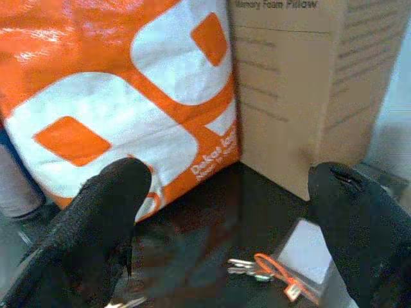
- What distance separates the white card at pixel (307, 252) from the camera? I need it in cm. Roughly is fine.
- 32 centimetres
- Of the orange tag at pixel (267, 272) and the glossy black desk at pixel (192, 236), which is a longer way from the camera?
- the glossy black desk
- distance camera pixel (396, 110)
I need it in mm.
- 398 millimetres
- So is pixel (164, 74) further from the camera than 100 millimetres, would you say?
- yes
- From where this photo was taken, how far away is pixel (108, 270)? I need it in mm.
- 68 millimetres
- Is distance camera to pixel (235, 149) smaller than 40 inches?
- yes
